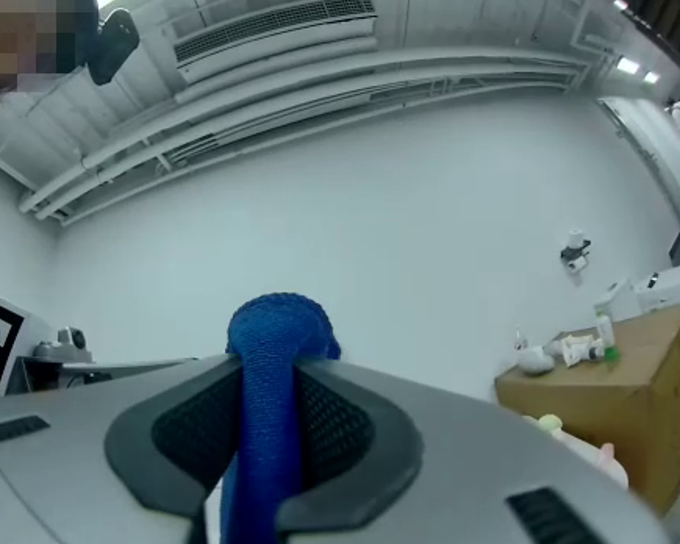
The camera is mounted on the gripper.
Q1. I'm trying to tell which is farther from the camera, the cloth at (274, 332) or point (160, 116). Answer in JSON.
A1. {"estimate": "point (160, 116)"}

